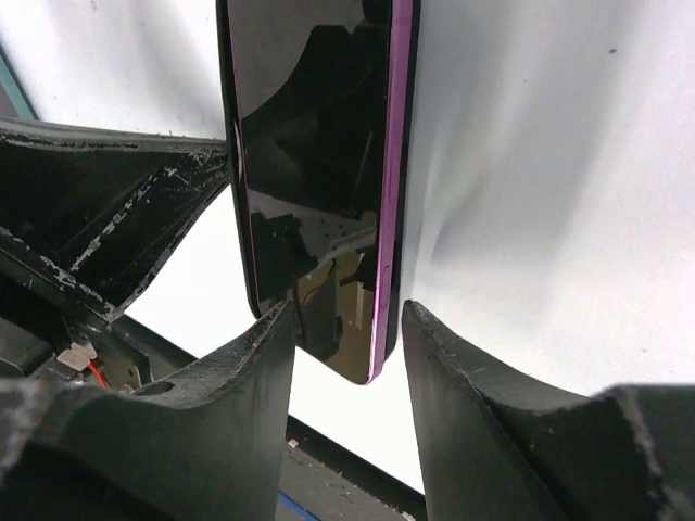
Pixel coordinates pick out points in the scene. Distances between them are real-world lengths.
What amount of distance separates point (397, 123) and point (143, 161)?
92 millimetres

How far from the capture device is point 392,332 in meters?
0.17

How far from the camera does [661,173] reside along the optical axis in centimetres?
11.1

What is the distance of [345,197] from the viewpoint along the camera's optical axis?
14.7 centimetres

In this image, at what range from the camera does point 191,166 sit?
168mm

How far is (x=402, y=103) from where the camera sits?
12.8 cm

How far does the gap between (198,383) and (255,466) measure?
2.2 centimetres

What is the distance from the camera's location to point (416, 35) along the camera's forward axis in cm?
12.4

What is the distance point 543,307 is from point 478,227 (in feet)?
0.12

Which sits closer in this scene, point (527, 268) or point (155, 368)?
point (527, 268)

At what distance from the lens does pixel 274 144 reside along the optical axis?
0.518ft

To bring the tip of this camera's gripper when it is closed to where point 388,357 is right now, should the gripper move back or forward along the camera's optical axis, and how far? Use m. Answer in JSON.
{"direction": "forward", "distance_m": 0.027}

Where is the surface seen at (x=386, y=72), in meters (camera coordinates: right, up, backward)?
(0.011, 0.053, -0.123)

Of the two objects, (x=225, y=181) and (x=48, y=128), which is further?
(x=225, y=181)

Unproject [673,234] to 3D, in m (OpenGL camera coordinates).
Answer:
(0.090, 0.005, -0.114)

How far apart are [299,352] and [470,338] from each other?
0.310 ft

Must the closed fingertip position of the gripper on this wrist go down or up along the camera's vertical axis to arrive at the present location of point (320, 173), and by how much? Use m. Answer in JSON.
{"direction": "up", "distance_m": 0.046}

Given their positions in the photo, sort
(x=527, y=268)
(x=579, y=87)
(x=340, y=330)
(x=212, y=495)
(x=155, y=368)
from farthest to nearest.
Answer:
(x=155, y=368) > (x=340, y=330) > (x=527, y=268) > (x=579, y=87) > (x=212, y=495)

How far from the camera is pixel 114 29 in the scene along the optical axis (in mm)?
203

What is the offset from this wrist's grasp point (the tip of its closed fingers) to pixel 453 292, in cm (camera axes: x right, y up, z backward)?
(4.1, 0.3, -0.8)

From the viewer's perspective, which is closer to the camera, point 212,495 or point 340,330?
point 212,495

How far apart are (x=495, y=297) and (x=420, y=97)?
73 millimetres

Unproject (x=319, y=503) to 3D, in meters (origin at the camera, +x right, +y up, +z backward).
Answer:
(-0.017, -0.157, -0.264)

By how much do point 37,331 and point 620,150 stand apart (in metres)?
0.17

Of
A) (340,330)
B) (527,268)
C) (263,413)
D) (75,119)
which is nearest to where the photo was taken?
(263,413)

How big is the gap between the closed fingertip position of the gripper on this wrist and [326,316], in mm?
28

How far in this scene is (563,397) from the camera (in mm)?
67
